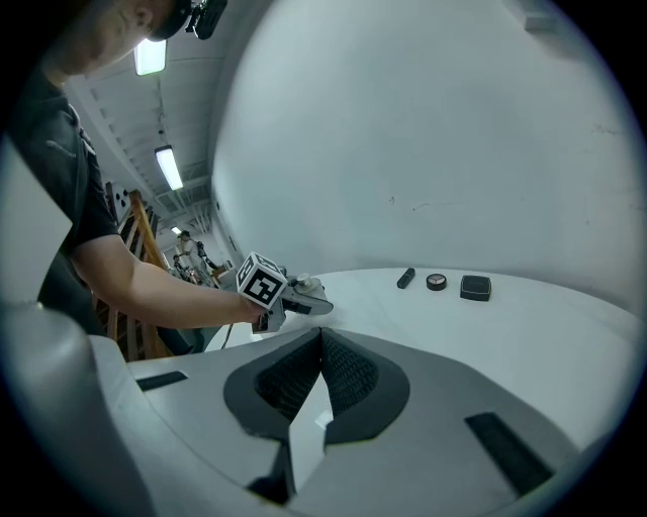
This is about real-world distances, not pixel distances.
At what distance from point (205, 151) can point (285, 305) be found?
293.2cm

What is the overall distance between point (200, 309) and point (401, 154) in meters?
0.566

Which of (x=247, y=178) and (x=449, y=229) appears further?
(x=247, y=178)

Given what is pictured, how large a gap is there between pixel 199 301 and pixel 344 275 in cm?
44.7

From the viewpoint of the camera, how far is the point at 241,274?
271mm

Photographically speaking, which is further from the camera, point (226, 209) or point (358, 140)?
point (226, 209)

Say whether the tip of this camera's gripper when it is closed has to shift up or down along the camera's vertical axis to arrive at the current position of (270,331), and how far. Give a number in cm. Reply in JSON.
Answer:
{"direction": "down", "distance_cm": 11.1}

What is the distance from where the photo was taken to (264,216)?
3.641 feet

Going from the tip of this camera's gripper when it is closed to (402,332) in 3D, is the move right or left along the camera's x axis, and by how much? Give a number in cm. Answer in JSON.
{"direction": "right", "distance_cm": 15.8}

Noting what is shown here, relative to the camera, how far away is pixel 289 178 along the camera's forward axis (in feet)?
2.259

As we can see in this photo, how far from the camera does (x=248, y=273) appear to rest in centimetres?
24.5

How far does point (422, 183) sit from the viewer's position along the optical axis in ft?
1.065

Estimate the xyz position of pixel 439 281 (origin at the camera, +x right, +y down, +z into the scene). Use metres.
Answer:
(0.278, 0.059, 0.316)

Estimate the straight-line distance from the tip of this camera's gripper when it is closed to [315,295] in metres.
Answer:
0.230

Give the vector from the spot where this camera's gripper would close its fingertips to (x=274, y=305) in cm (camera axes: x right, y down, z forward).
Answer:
(-8.8, 4.0, 17.1)

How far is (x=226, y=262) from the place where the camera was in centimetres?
401.1

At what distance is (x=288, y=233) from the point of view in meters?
0.937

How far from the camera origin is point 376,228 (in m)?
0.484

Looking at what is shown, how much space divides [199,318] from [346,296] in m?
0.362

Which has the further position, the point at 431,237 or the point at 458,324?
the point at 431,237

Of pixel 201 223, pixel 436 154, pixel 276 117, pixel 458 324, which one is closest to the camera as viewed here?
pixel 458 324

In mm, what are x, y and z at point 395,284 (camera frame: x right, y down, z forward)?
(200, 77, 400)

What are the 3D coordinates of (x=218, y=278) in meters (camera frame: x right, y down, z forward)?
(-2.829, 0.576, 3.617)

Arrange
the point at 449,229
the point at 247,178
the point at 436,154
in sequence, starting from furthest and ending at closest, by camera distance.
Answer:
the point at 247,178, the point at 449,229, the point at 436,154

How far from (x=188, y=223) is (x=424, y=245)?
203.59 inches

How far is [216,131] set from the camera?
1183 millimetres

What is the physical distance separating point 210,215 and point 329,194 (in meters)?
4.288
